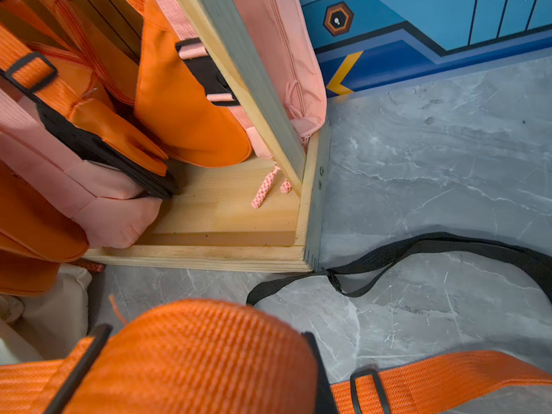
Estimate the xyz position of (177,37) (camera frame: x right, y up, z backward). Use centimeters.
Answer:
(-9.0, 14.7, -24.4)

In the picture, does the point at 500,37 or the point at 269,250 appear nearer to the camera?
the point at 269,250

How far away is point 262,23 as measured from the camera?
1.021ft

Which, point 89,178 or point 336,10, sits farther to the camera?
point 336,10

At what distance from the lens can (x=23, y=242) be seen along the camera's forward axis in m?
0.27

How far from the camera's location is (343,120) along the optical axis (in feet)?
1.40

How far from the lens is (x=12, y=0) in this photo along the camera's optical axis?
0.28 m

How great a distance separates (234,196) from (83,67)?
0.25m

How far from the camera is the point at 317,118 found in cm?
35.2

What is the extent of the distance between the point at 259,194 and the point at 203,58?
192 mm

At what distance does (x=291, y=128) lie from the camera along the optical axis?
0.31 m

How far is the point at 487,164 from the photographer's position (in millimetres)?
292

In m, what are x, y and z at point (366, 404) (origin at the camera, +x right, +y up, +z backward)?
(0.086, -0.173, -0.237)

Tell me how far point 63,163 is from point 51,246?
0.09 meters

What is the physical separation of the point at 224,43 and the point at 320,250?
23.9 cm

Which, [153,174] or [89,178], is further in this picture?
[153,174]

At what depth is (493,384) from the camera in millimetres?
181

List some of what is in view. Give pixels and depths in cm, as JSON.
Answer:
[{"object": "thin black strap", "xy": [456, 245], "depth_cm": 26.0}]
